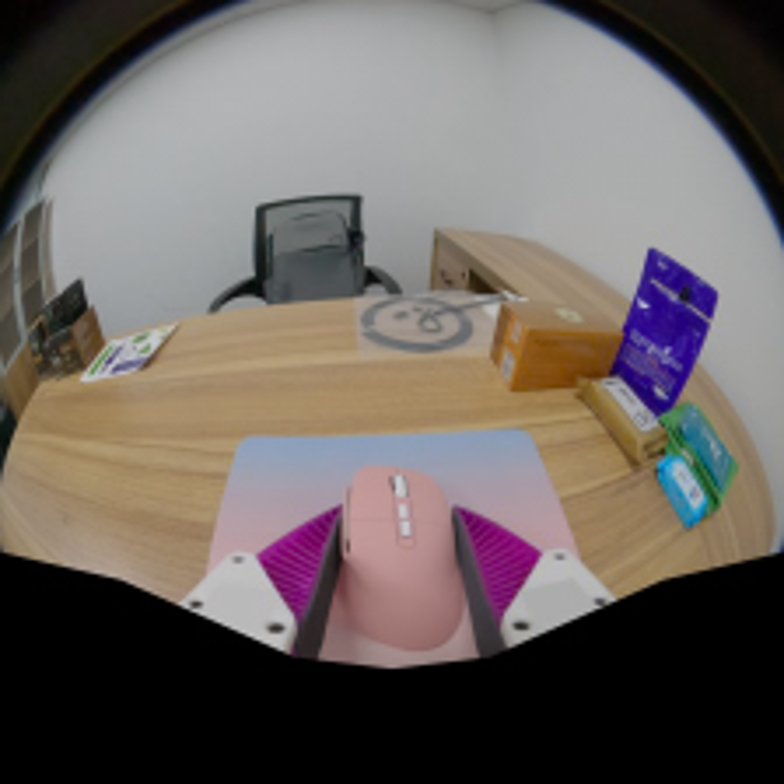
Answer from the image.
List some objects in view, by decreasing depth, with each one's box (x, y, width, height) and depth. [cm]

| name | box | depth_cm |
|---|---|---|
| black mesh office chair | [210, 196, 192, 116] | 95.2 |
| clear plastic bag | [357, 290, 147, 67] | 43.5 |
| small brown box | [490, 301, 133, 91] | 28.2 |
| small brown box | [578, 378, 90, 88] | 22.9 |
| pink and blue mousepad | [206, 430, 372, 238] | 13.8 |

